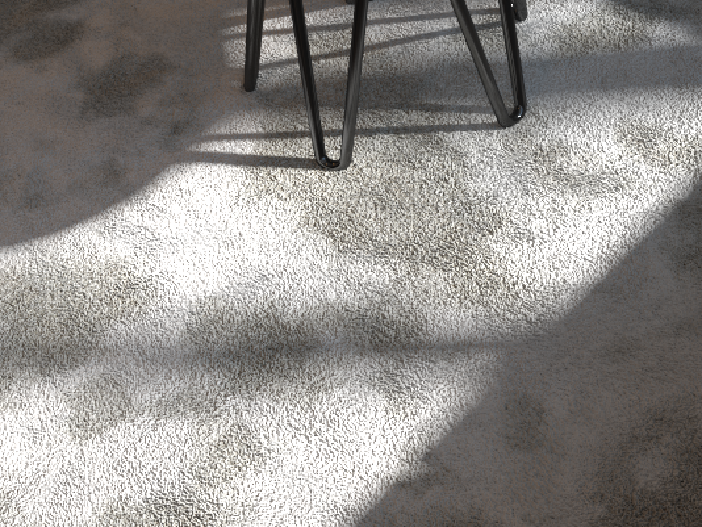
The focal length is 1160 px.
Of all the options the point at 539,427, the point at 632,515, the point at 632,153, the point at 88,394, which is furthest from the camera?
the point at 632,153

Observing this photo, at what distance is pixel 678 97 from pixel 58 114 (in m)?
1.07

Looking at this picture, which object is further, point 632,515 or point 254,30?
point 254,30

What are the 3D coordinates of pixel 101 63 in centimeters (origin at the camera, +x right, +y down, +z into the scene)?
(-48, -38, 225)

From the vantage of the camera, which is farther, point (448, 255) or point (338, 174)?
point (338, 174)

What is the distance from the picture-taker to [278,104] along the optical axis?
2.07 meters

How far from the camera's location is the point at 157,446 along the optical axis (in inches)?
60.4

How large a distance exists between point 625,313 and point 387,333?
12.6 inches

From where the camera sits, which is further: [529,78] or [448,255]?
[529,78]

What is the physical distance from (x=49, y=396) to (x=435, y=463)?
1.86 feet

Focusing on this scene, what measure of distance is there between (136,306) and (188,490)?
37cm

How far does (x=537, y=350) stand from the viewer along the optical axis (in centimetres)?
157

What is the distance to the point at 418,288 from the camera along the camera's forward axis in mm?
1690

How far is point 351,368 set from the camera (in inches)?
62.7

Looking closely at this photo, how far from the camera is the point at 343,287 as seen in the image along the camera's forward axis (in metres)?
1.71

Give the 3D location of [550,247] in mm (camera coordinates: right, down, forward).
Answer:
(284, -20, 1716)

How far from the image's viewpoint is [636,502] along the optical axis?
4.53 feet

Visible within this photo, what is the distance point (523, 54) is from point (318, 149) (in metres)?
0.41

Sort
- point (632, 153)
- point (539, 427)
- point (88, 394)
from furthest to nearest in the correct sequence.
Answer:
point (632, 153)
point (88, 394)
point (539, 427)

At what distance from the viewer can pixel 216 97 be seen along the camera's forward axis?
83.0 inches

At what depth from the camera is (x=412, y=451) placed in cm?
148

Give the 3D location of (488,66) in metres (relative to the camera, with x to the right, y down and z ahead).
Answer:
(0.21, -0.30, 1.86)

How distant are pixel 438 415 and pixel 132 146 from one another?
83 cm
